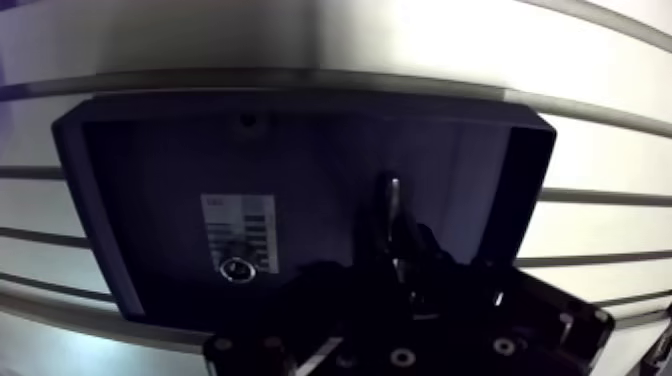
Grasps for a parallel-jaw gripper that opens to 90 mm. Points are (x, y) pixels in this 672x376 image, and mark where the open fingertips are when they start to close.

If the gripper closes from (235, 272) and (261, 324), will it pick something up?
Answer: No

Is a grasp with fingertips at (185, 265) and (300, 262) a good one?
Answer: Yes

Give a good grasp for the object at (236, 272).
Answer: [[234, 234], [245, 288]]

